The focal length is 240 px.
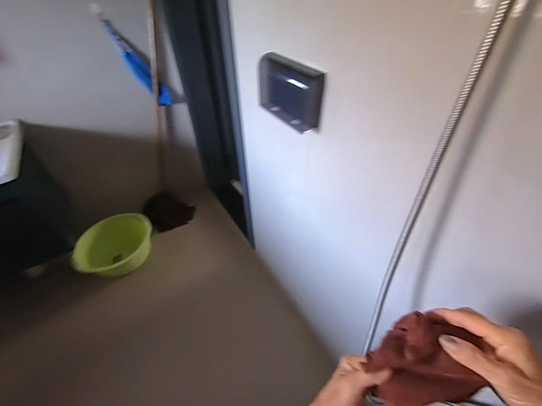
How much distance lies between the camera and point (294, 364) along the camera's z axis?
140.7 centimetres

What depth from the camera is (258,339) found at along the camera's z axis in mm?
1384

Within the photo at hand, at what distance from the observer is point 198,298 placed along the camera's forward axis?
1.249m

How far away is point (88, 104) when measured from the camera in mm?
1508

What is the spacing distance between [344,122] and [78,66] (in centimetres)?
155.4

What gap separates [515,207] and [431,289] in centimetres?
22.4

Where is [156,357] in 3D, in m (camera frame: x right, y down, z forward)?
(-0.460, 0.626, 0.991)

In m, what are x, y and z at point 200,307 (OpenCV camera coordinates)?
(-0.354, 0.526, 1.234)

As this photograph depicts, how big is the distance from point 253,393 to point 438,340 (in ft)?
4.200

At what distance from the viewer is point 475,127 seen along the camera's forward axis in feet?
1.063

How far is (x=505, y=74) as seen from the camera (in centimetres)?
28.2

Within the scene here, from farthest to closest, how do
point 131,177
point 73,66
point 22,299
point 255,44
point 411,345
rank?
point 131,177, point 73,66, point 22,299, point 255,44, point 411,345

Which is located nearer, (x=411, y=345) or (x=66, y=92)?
(x=411, y=345)

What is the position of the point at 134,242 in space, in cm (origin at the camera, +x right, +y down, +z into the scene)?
(-96.3, 28.3, 173.9)

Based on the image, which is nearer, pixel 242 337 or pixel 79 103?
pixel 242 337

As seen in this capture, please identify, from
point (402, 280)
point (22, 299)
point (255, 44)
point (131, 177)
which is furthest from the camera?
point (131, 177)

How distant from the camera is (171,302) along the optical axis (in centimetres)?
116.6

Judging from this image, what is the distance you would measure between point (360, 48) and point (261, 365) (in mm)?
1503

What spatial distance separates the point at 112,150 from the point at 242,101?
4.229 ft

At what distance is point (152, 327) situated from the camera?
1071 mm

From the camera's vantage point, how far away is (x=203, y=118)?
161.1cm

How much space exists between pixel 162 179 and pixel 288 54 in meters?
1.291

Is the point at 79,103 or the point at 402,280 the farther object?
the point at 79,103
